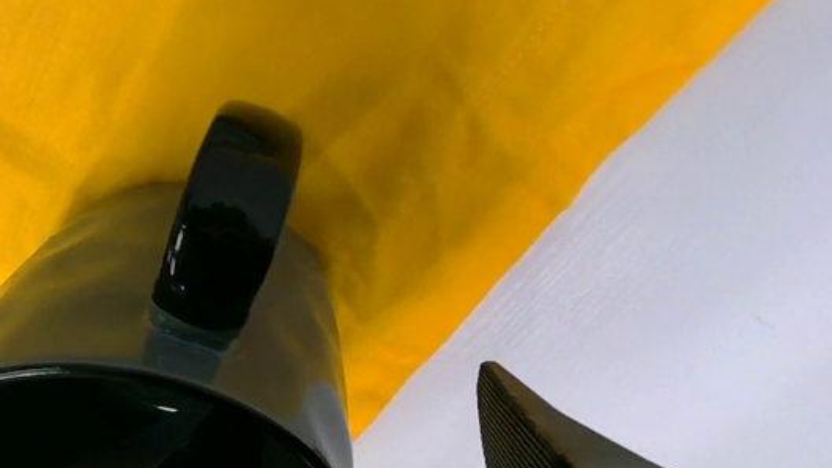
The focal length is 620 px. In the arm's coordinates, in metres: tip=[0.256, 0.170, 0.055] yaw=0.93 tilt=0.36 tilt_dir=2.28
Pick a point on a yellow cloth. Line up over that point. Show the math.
Yellow cloth: pixel (460, 65)
Where the gripper would land: (360, 290)
Error right in the image ≈ 0.024 m
Error up in the image ≈ 0.064 m
Image right, in the arm's axes = (cos(yaw), sin(yaw)) = (cos(0.93), sin(0.93)) = (0.598, 0.802)
Image up, in the arm's axes = (-sin(yaw), cos(yaw)) = (-0.802, 0.598)
Move = error right × image right + error up × image up = 0.024 × (0.598, 0.802) + 0.064 × (-0.802, 0.598) = (-0.037, 0.058) m
Target = tip + move = (0.256, 0.170) + (-0.037, 0.058) = (0.219, 0.228) m
Distance to move = √((-0.037)² + 0.058²) = 0.069 m
Lined up before the move (within 0.02 m)? 0.069 ≥ 0.02, so no
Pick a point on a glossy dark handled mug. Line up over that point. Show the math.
Glossy dark handled mug: pixel (148, 372)
Where the gripper would land: (360, 290)
Error right in the image ≈ -0.037 m
Error up in the image ≈ 0.034 m (measured parallel to the ground, though from here the point appears below the landing spot)
Image right, in the arm's axes = (cos(yaw), sin(yaw)) = (cos(0.93), sin(0.93)) = (0.598, 0.802)
Image up, in the arm's axes = (-sin(yaw), cos(yaw)) = (-0.802, 0.598)
Move = error right × image right + error up × image up = -0.037 × (0.598, 0.802) + 0.034 × (-0.802, 0.598) = (-0.049, -0.009) m
Target = tip + move = (0.256, 0.170) + (-0.049, -0.009) = (0.207, 0.161) m
Distance to move = √((-0.049)² + (-0.009)²) = 0.050 m
Lined up before the move (within 0.02 m)? 0.050 ≥ 0.02, so no
